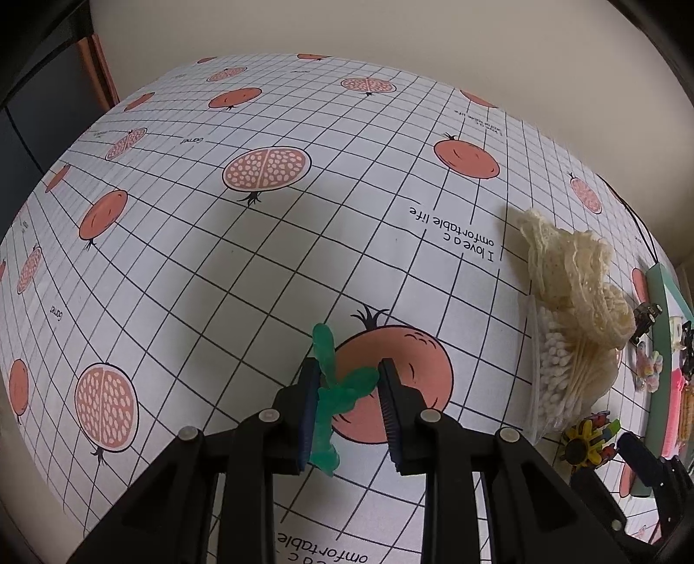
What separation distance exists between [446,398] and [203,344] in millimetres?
134

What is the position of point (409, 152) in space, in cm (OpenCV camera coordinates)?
(5.6, -12.9, 20.5)

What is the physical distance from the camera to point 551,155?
0.246 metres

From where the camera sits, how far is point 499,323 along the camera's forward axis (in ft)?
0.477

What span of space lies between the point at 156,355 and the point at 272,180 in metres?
0.145

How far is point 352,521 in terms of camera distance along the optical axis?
3.91 inches

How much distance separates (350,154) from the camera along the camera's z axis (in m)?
0.197

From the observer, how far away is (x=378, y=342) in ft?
0.452

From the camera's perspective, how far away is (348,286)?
149mm

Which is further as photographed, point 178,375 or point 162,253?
point 162,253

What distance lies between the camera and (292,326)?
139 mm

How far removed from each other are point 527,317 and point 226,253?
20.0 centimetres

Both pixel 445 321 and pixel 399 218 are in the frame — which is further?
pixel 399 218

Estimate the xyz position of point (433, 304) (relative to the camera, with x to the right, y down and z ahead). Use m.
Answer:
(0.050, 0.003, 0.148)

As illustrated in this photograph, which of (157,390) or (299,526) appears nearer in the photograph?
(299,526)

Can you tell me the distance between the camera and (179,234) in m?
0.159

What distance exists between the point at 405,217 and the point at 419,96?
0.230 m
